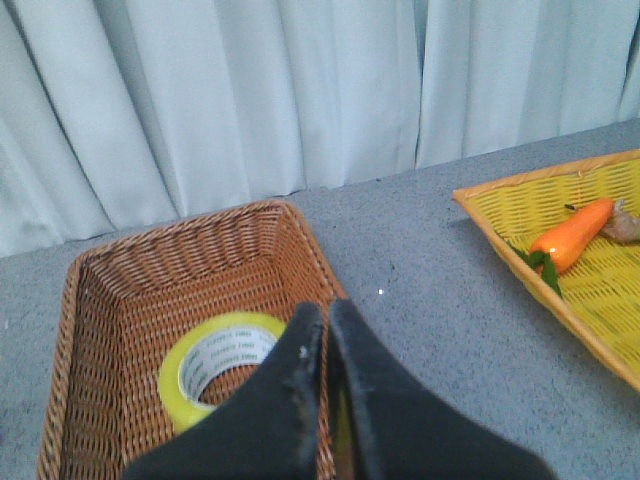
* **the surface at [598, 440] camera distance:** 14.8 in
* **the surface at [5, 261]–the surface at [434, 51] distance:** 23.2 in
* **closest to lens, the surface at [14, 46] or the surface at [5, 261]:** the surface at [14, 46]
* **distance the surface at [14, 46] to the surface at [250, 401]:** 22.0 in
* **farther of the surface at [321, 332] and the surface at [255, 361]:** the surface at [255, 361]
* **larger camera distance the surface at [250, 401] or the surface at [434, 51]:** the surface at [434, 51]
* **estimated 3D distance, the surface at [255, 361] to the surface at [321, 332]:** 14.1 in
